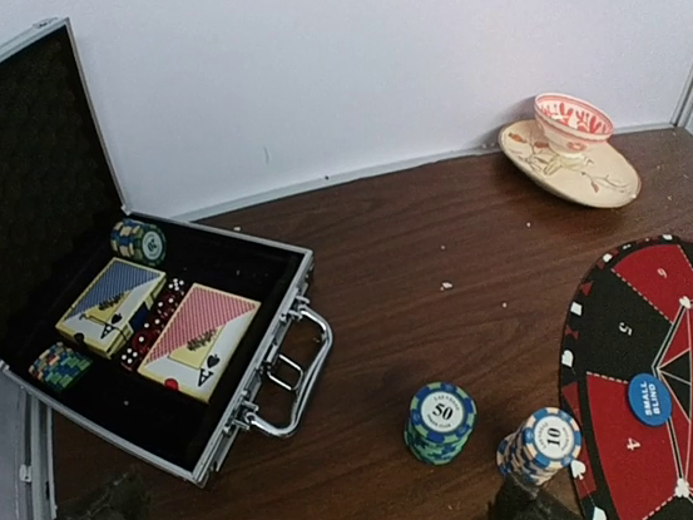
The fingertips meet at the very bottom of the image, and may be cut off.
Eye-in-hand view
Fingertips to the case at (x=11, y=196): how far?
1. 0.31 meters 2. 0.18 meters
1
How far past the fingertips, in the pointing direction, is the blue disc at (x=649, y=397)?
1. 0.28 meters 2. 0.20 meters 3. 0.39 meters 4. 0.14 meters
4
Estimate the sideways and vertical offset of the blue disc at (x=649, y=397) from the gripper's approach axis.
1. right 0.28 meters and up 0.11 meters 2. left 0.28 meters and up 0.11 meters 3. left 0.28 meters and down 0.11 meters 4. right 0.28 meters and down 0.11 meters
4
